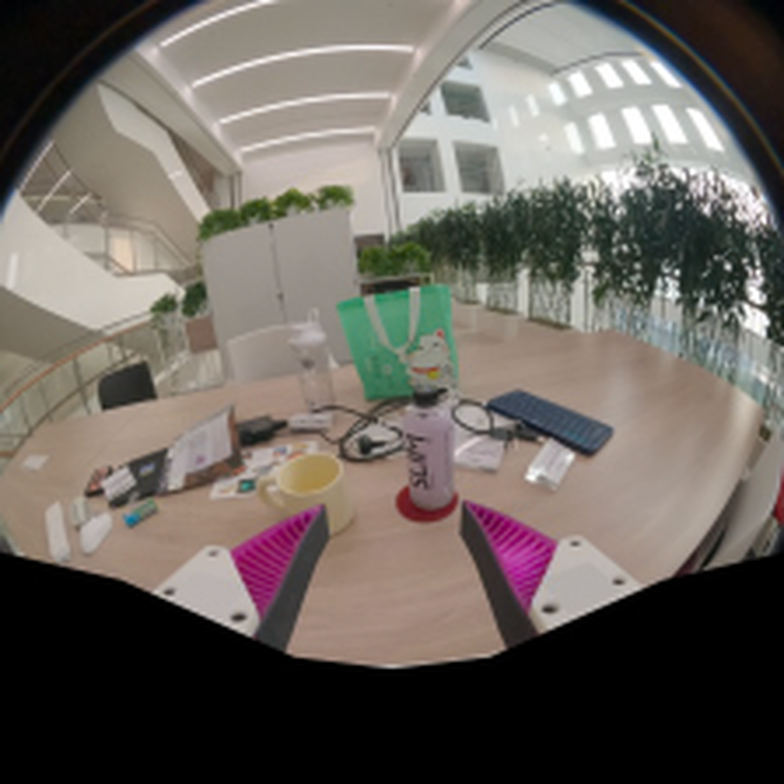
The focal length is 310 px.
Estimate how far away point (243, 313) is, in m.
2.721
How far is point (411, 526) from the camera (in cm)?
37.8
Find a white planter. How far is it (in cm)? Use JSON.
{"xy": [495, 323], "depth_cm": 339.1}
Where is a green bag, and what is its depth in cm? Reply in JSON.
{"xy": [397, 341], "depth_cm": 70.7}
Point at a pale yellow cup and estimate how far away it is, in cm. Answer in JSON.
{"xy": [302, 484], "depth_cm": 41.4}
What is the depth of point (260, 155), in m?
5.406
